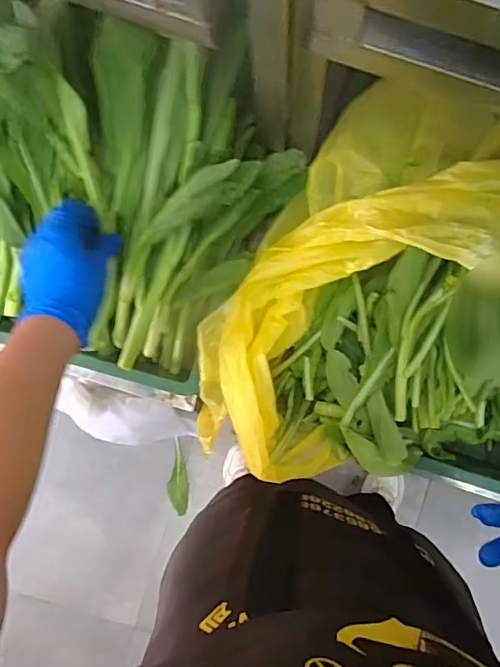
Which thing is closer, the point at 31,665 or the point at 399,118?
the point at 399,118

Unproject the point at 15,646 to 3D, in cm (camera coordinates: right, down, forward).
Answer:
(-49.4, 66.4, 108.3)

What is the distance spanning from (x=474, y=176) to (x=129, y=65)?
323mm

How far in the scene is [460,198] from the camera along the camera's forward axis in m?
0.44

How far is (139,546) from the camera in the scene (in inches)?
45.20

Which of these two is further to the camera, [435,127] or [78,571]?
[78,571]

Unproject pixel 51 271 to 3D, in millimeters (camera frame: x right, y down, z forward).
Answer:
(-177, -54, 492)

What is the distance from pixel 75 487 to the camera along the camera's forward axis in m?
1.22

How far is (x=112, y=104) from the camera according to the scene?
1.661ft

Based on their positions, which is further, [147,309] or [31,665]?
[31,665]

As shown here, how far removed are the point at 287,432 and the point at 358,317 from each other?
0.472ft

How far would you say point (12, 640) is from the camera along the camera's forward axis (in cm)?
108.5

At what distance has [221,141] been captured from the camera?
51.2cm

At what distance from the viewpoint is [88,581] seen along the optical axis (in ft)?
3.71

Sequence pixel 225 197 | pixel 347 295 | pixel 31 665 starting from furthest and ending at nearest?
pixel 31 665 → pixel 347 295 → pixel 225 197

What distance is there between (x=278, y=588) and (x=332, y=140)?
0.40m

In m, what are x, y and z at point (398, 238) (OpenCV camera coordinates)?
(0.122, -0.077, 0.426)

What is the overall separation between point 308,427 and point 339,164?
26.6 cm

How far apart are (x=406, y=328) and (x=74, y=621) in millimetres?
1018

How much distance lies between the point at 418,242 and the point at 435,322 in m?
0.10

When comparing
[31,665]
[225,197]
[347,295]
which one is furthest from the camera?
[31,665]

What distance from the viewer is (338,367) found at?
53.1cm

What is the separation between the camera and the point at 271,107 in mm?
452
